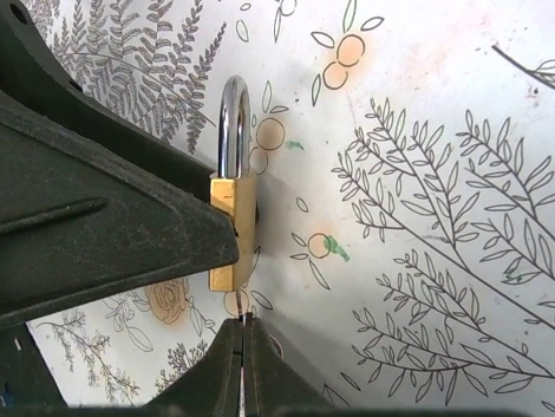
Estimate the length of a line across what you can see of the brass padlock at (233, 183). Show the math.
Real size ≈ 5.7 cm
Endpoints: (232, 291), (234, 77)
Size in the image = sqrt((234 - 232)^2 + (291 - 77)^2) = 214 px
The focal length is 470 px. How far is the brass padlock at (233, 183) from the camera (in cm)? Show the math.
Distance = focal length * real size / size in the image = 470 * 5.7 / 214 = 12.5 cm
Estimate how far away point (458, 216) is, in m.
0.117
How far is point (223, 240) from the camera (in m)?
0.119
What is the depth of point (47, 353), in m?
0.283
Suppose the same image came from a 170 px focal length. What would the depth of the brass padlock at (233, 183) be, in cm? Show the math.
Distance = focal length * real size / size in the image = 170 * 5.7 / 214 = 4.5 cm
